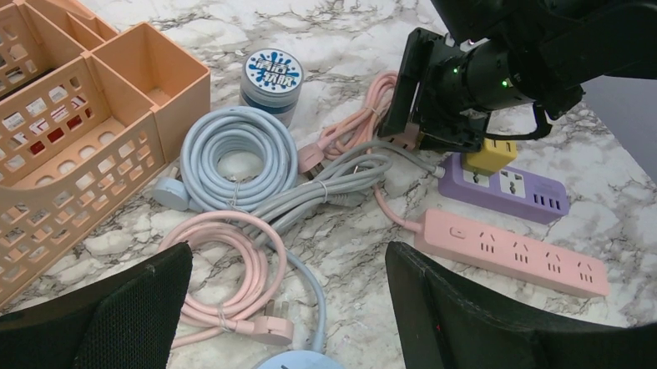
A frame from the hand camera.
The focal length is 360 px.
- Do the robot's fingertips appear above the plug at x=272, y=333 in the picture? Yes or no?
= Yes.
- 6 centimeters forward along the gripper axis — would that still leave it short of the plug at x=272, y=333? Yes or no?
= No.
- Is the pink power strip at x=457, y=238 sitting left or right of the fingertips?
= right
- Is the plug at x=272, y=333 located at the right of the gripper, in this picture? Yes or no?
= No.
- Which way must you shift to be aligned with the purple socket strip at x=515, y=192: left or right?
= right
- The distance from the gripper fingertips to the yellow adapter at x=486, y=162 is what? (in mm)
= 338
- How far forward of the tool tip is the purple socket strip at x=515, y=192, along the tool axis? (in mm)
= 204
